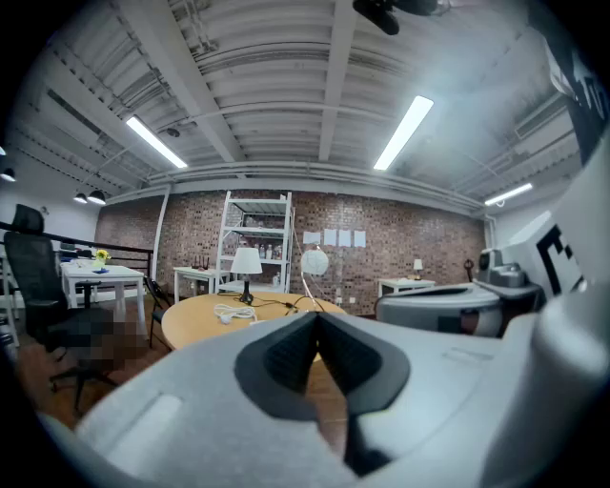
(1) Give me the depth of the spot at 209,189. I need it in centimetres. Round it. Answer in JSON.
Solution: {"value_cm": 235}
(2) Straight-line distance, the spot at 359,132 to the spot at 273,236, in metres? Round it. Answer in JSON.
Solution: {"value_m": 2.03}
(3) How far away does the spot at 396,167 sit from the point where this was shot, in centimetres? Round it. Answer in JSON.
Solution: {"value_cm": 222}
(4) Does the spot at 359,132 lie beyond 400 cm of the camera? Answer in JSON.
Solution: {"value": false}
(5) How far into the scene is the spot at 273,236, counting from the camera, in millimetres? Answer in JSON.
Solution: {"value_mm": 2260}
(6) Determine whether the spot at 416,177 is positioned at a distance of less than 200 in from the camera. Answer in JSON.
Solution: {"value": true}
